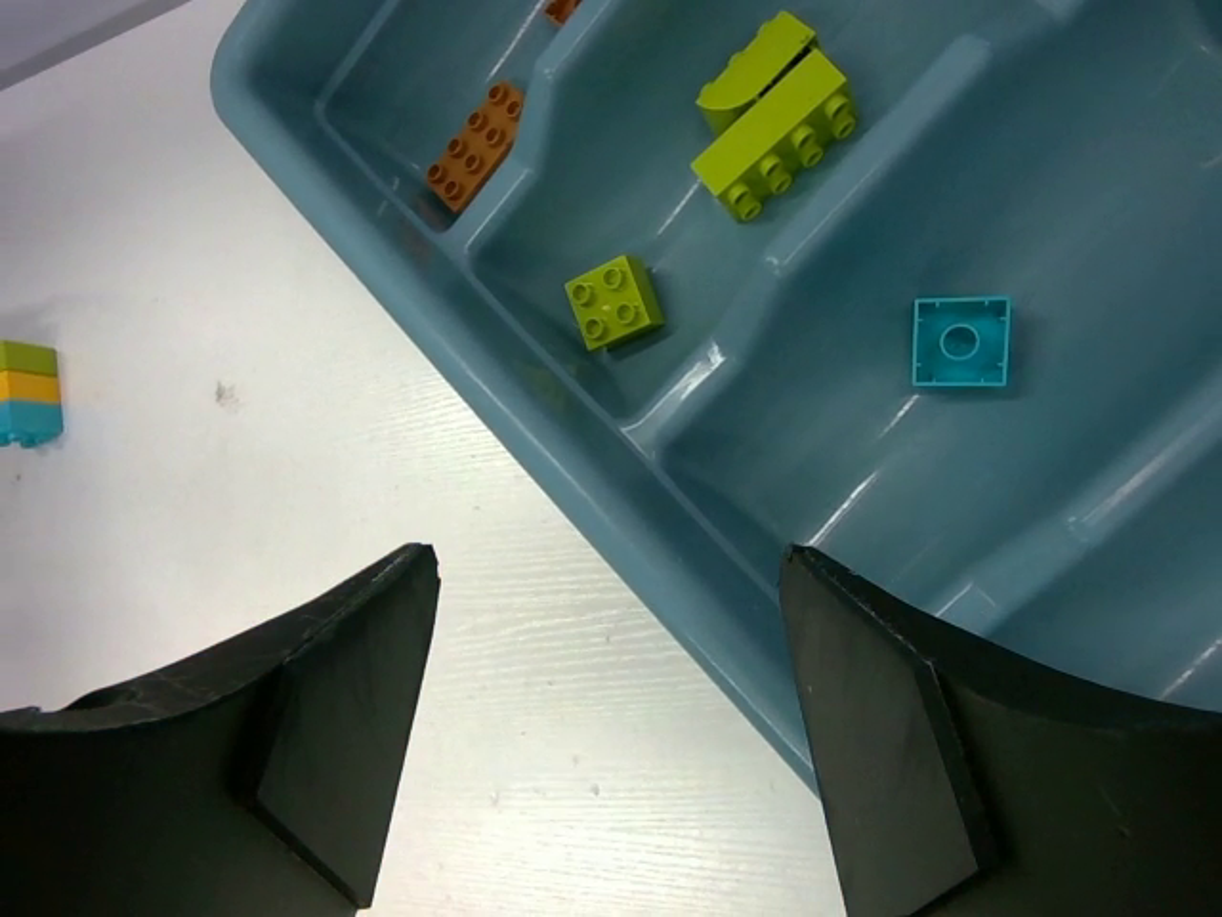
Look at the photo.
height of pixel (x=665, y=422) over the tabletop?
Around 5.4 cm.
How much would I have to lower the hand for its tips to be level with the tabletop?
Around 18.2 cm.
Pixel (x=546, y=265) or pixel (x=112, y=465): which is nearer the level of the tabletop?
Pixel (x=112, y=465).
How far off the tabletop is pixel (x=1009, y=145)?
Around 3.3 cm.
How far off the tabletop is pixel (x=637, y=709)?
Around 0.0 cm.
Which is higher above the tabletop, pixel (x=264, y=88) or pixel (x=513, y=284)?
Pixel (x=264, y=88).
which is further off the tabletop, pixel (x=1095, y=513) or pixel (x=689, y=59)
Pixel (x=1095, y=513).
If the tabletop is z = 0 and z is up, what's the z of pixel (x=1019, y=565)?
Around 6.3 cm.
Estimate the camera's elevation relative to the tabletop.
Around 32.1 cm.
